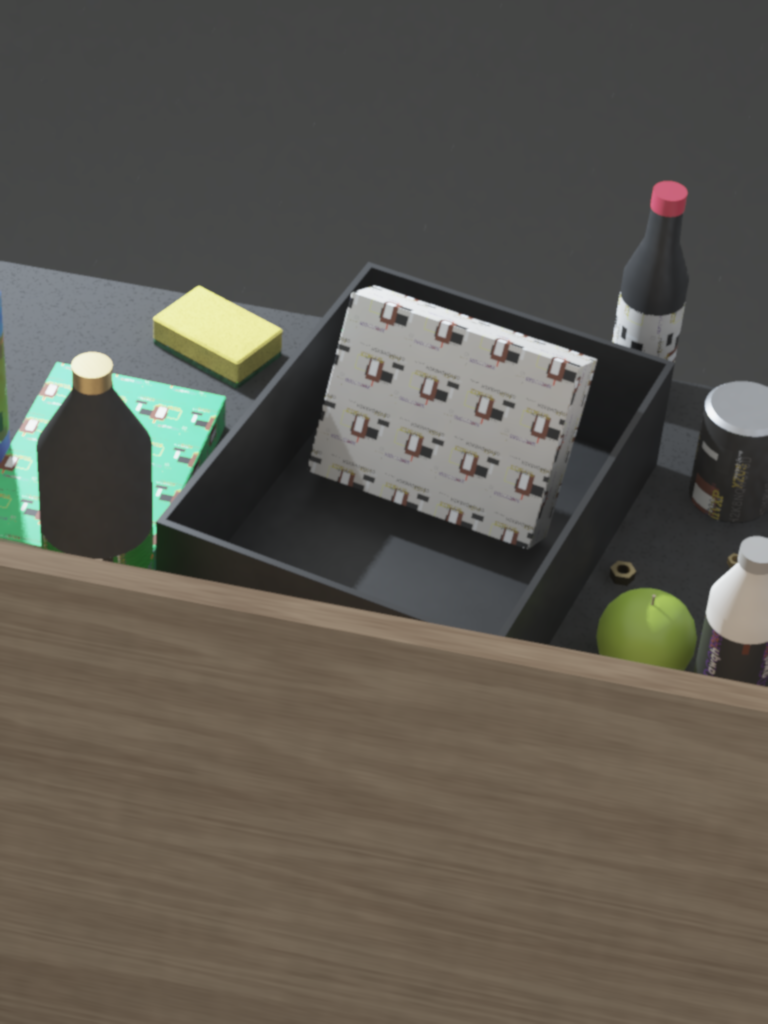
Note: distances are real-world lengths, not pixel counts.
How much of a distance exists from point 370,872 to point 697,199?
8.668ft

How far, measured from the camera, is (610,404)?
2.202 metres

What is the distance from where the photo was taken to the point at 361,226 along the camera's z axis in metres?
3.937

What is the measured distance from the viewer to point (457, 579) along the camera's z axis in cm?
209.7

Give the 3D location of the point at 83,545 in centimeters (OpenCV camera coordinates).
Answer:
(-23.0, 2.6, 186.1)

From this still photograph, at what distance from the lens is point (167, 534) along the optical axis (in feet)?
6.433

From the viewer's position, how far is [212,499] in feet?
6.707

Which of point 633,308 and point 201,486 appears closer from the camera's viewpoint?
point 201,486

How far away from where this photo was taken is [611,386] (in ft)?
7.180

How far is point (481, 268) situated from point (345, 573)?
1.841 m

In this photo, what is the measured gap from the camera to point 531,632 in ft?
6.459

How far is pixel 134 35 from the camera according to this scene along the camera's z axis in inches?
170.23

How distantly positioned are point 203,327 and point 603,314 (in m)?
1.604

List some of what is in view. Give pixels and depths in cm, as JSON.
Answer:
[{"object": "nut", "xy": [624, 569], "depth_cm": 211.6}, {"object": "bottle", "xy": [738, 620], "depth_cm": 189.7}]

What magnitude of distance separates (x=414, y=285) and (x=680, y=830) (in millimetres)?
849

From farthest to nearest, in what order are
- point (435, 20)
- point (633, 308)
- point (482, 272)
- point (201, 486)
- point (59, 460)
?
point (435, 20), point (482, 272), point (633, 308), point (201, 486), point (59, 460)

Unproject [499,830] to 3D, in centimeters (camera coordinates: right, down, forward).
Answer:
(7.2, 19.9, 151.9)

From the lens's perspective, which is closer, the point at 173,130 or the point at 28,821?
the point at 28,821
